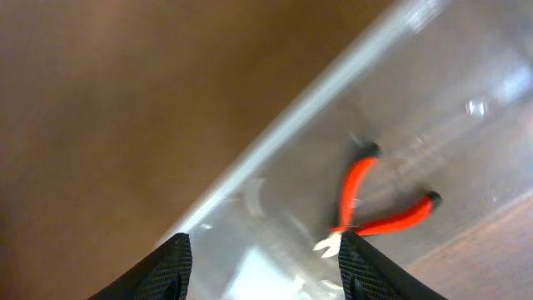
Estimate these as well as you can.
Tool tip moves 2.4 inches along its heading. Still short of the pliers afterwards?
[1] Yes
[2] No

[1]

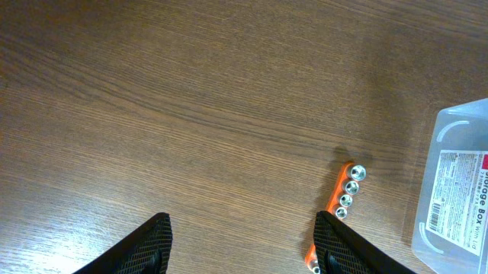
Tool tip moves 2 inches along its heading. Still short of the label afterwards?
[1] No
[2] Yes

[2]

